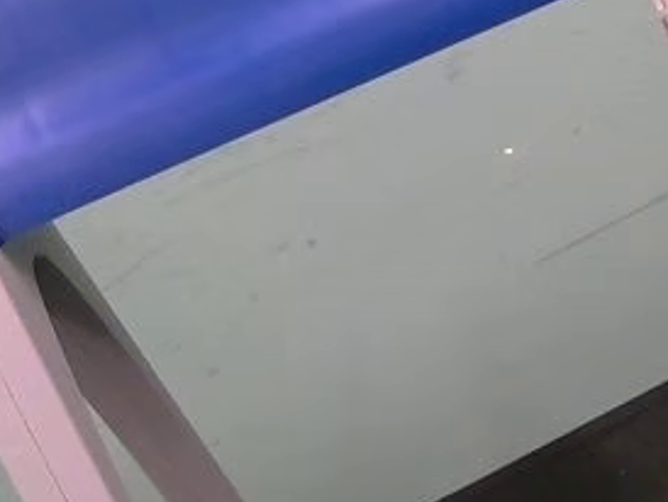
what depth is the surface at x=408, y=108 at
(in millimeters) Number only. 657
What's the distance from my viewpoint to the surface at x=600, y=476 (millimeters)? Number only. 376
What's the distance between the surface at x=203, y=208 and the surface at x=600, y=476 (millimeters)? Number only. 368
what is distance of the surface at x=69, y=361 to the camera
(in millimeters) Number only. 309
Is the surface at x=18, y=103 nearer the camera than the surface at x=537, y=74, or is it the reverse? surface at x=18, y=103
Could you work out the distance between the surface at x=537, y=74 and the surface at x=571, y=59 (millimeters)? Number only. 26
